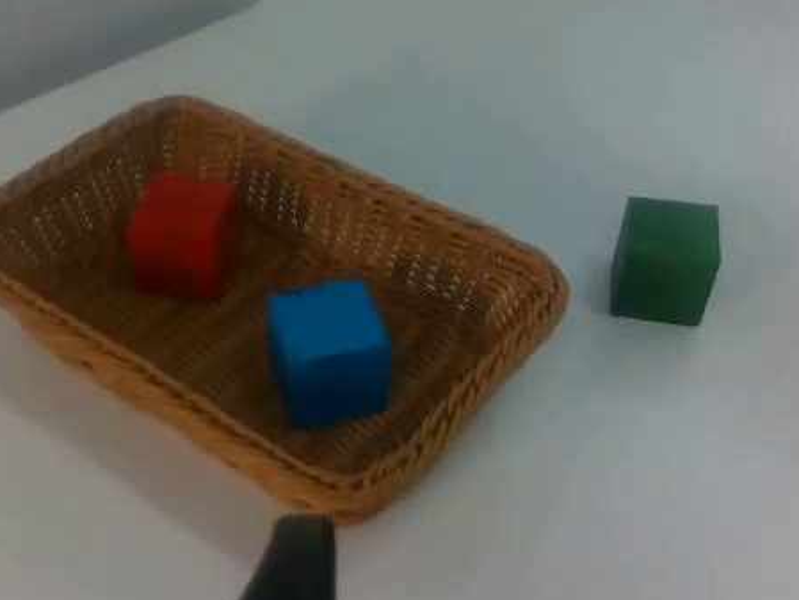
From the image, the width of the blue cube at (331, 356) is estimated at 2.3 inches.
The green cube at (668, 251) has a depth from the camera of 23.1 inches.
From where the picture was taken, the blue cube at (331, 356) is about 20.3 inches away.
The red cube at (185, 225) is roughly 2.4 inches across.
